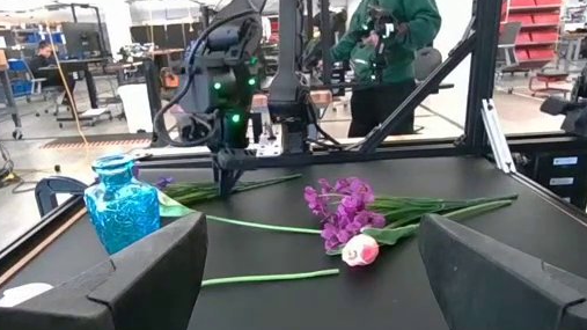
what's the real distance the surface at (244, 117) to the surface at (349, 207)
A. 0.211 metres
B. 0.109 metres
A
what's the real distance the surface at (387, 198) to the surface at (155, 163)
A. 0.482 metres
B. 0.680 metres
A
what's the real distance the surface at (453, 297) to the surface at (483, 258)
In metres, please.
0.017 metres
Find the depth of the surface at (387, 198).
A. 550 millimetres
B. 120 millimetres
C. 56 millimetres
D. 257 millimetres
A
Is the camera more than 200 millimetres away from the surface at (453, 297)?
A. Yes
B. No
B
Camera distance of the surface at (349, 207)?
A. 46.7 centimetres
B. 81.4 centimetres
A
